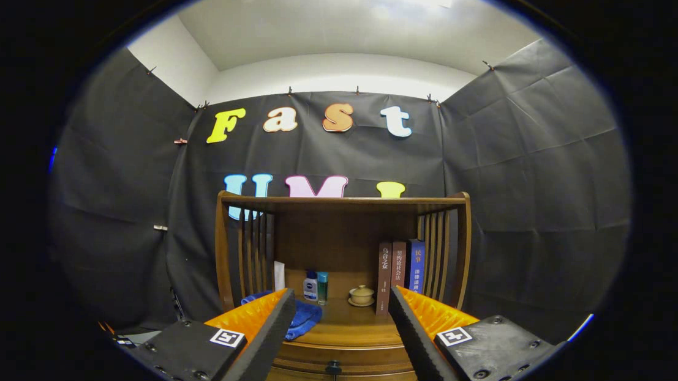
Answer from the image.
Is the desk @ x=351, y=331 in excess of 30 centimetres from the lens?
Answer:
yes
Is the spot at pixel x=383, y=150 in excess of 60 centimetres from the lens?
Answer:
yes
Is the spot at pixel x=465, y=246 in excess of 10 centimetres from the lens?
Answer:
yes
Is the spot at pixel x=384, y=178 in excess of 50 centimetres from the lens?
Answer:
yes
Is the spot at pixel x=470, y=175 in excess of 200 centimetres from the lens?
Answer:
no
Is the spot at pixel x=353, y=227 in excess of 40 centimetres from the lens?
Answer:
yes
